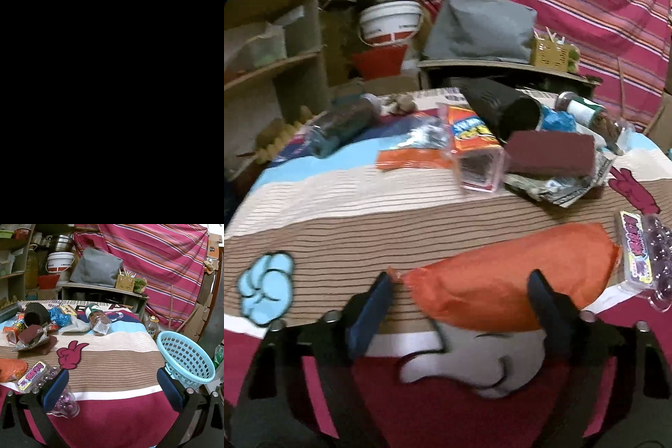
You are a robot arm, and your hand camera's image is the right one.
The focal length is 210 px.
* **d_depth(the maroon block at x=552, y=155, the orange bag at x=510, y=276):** 4.8 cm
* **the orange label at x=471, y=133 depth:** 17.2 cm
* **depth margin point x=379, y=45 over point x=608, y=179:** 47.6 cm
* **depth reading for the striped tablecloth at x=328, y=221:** 16.5 cm
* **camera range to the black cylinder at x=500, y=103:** 17.2 cm
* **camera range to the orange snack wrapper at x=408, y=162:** 20.7 cm
